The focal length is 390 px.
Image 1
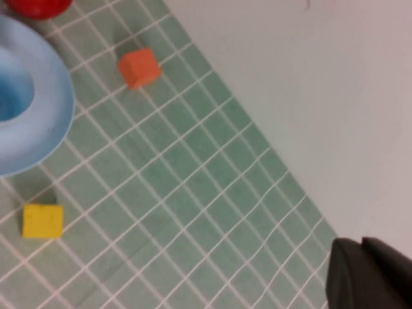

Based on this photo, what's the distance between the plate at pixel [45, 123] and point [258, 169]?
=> 31.5 centimetres
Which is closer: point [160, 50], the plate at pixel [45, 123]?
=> the plate at pixel [45, 123]
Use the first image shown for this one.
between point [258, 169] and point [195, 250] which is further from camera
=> point [258, 169]
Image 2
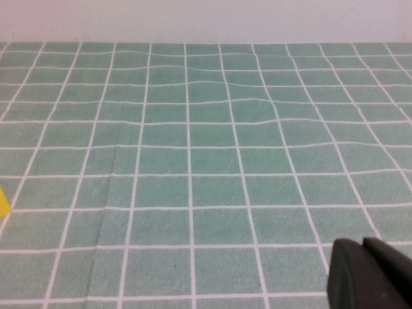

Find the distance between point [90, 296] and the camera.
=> 26.7 centimetres
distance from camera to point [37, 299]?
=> 26.5 centimetres
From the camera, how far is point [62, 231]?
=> 30.9 centimetres
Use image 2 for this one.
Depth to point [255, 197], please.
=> 34.8 centimetres
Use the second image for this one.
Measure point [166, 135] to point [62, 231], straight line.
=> 15.1 centimetres
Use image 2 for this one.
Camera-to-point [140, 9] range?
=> 56.1 centimetres
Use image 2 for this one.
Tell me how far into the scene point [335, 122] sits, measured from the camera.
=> 44.7 centimetres
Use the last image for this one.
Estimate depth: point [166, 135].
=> 41.4 centimetres
